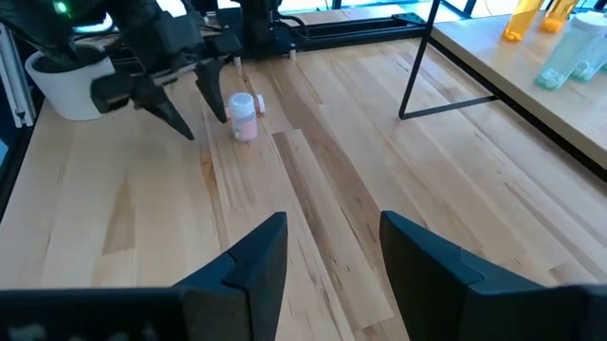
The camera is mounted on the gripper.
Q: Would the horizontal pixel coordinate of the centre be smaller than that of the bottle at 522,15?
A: yes
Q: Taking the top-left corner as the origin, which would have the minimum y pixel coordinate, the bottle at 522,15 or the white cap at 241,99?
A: the bottle
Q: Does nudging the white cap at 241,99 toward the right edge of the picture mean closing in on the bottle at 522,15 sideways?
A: yes
